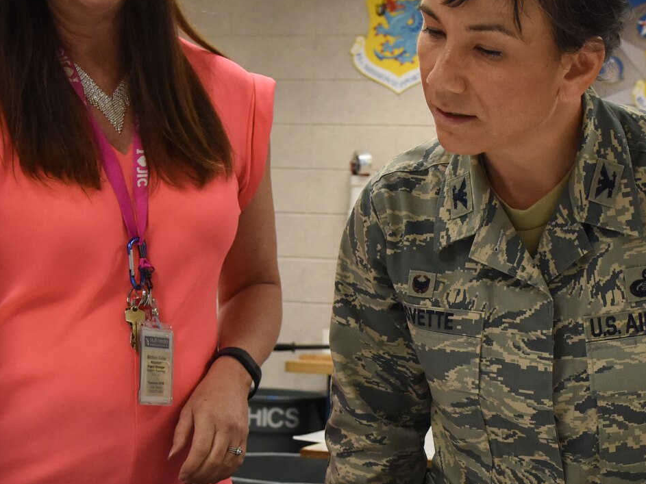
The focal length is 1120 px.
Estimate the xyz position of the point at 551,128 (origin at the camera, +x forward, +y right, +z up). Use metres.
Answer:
(1.14, 0.22, 0.11)

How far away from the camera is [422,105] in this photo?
573cm

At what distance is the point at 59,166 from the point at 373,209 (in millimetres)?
340

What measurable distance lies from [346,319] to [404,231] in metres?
0.12

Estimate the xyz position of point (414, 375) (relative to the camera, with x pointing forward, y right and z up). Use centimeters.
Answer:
(125, 10, -15)

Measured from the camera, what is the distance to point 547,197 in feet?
3.85

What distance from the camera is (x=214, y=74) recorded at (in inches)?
52.4

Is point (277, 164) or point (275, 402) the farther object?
point (277, 164)

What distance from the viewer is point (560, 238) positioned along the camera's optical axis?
1.12 metres

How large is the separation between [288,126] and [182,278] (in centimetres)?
491

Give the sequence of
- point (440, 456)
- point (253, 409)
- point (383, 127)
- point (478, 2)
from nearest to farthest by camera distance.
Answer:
point (478, 2) → point (440, 456) → point (253, 409) → point (383, 127)

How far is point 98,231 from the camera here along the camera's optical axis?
112cm

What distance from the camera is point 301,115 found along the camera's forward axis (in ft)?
19.8

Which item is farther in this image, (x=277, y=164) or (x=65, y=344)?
(x=277, y=164)

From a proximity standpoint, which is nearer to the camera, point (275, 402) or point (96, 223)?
point (96, 223)

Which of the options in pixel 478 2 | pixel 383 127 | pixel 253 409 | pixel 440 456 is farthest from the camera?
pixel 383 127

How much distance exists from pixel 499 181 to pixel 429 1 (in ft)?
0.72

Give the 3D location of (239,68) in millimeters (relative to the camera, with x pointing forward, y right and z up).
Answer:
(1385, -103, 214)

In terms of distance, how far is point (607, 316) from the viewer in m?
1.12

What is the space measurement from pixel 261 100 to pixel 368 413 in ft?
1.30

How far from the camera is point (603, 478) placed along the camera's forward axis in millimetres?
1137

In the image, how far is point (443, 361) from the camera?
1164 millimetres

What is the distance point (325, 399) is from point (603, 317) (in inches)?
126
